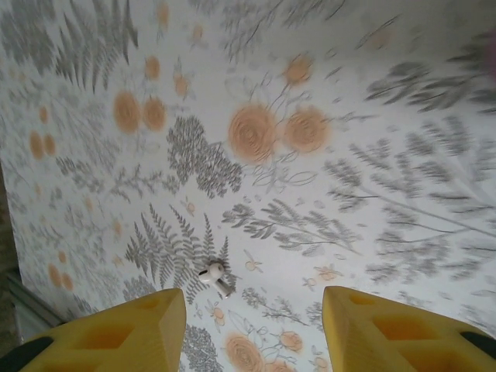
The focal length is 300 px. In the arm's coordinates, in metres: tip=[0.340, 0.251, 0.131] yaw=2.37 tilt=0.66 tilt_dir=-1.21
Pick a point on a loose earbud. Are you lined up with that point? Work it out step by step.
Loose earbud: at (212, 277)
Going straight down, the gripper lands at: (358, 215)
Error right in the image ≈ -0.114 m
Error up in the image ≈ -0.069 m
Image right, in the arm's axes = (cos(yaw), sin(yaw)) = (cos(2.37), sin(2.37)) = (-0.717, 0.697)
Image up, in the arm's axes = (-sin(yaw), cos(yaw)) = (-0.697, -0.717)
Move = error right × image right + error up × image up = -0.114 × (-0.717, 0.697) + (-0.069) × (-0.697, -0.717) = (0.130, -0.030) m
New position = tip + move = (0.340, 0.251) + (0.130, -0.030) = (0.470, 0.221) m
Length of the move = √(0.130² + (-0.030)²) = 0.133 m
Lined up (within 0.02 m)? 0.133 ≥ 0.02, so no
